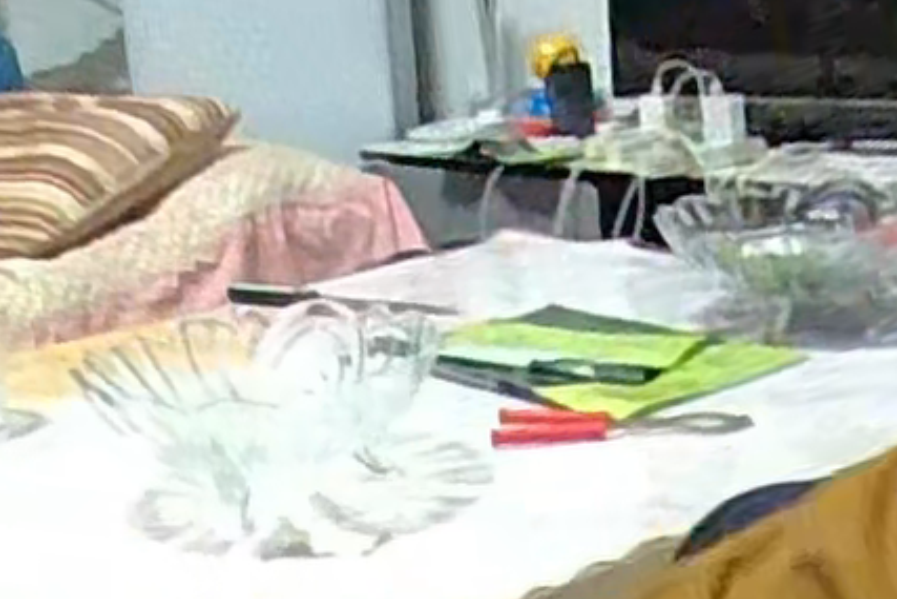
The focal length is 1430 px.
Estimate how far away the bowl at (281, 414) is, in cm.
92.6
